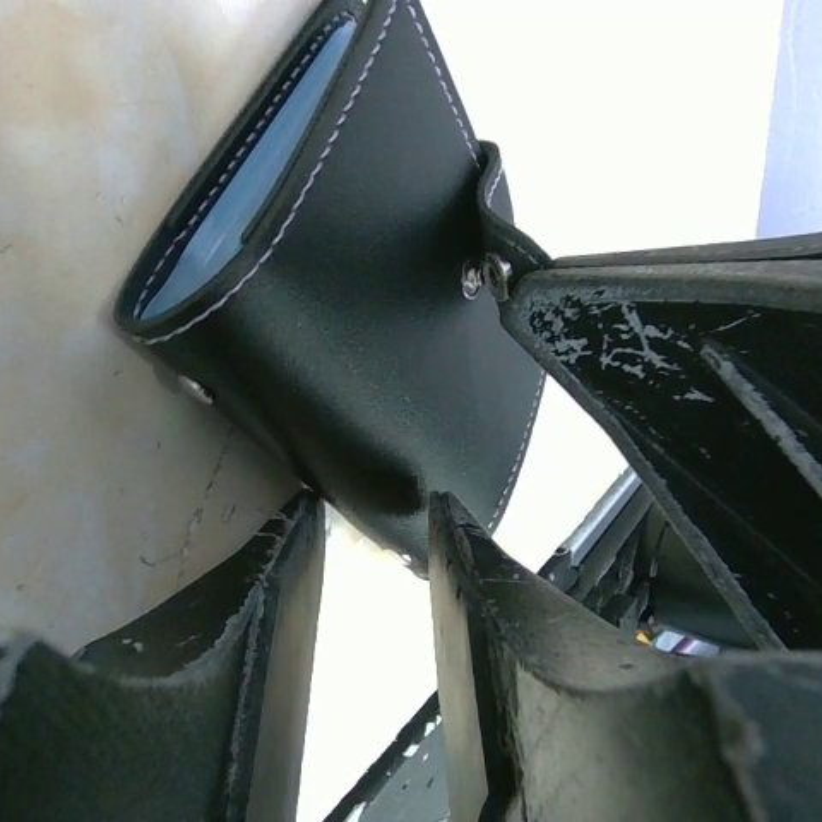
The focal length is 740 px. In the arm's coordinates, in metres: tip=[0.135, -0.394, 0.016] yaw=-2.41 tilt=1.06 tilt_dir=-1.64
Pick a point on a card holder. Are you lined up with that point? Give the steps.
Card holder: pixel (293, 300)
Going straight down, the gripper lands at: (368, 507)
Gap right in the image ≈ -0.031 m
Gap up in the image ≈ 0.044 m
Image right, in the arm's axes = (cos(yaw), sin(yaw)) = (cos(-2.41), sin(-2.41)) = (-0.744, -0.668)
Image up, in the arm's axes = (-sin(yaw), cos(yaw)) = (0.668, -0.744)
Move = gap right * image right + gap up * image up = -0.031 * (-0.744, -0.668) + 0.044 * (0.668, -0.744) = (0.052, -0.012) m
Goal = tip + move = (0.135, -0.394) + (0.052, -0.012) = (0.187, -0.406) m
Distance to move = sqrt(0.052^2 + (-0.012)^2) = 0.053 m
Lined up (within 0.02 m)? 0.053 >= 0.02, so no
